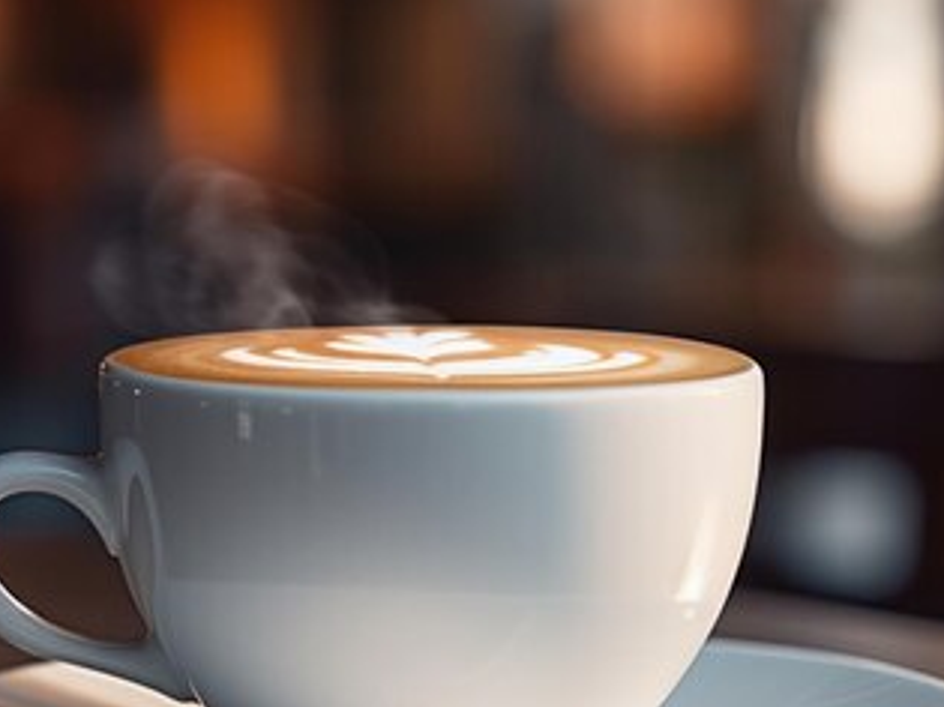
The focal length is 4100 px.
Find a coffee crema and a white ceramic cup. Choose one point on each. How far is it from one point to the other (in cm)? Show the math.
Coffee crema: pixel (430, 360), depth ~ 60.0 cm
White ceramic cup: pixel (403, 564), depth ~ 57.1 cm
Difference across the image ~ 2.9 cm
Depth difference = 60.0 - 57.1 = 2.9 cm
Total distance = sqrt(difference across the image**2 + depth difference**2) = sqrt(2.9**2 + 2.9**2) = 4.1 cm
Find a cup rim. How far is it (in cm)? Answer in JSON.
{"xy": [442, 390], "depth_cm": 56.9}
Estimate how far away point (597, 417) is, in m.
0.573
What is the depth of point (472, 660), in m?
0.576
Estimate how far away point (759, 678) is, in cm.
66.1
